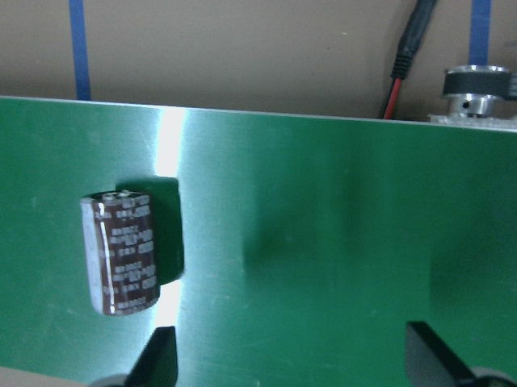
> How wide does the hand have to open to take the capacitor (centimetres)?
3.1 cm
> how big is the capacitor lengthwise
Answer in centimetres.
5.8 cm
